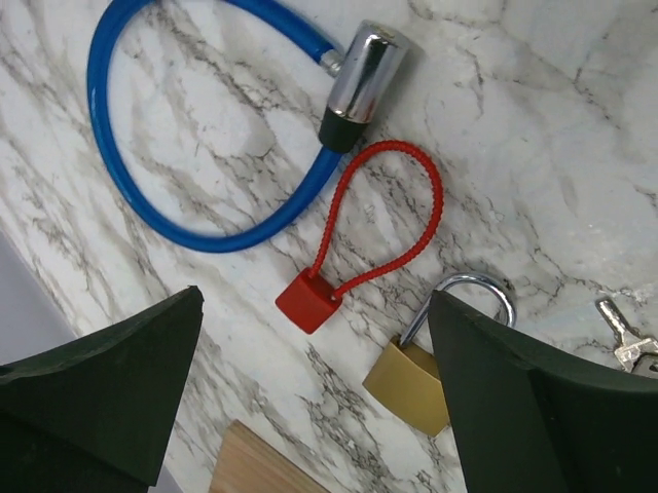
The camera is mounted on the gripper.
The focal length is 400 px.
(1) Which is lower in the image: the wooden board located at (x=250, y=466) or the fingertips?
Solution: the wooden board located at (x=250, y=466)
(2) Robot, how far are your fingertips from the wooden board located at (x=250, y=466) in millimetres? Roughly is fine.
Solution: 301 mm
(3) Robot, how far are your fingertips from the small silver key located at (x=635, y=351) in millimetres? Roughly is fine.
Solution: 162 mm
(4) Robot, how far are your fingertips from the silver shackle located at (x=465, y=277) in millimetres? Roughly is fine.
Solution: 104 mm
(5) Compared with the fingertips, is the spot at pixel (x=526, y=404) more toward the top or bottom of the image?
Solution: bottom
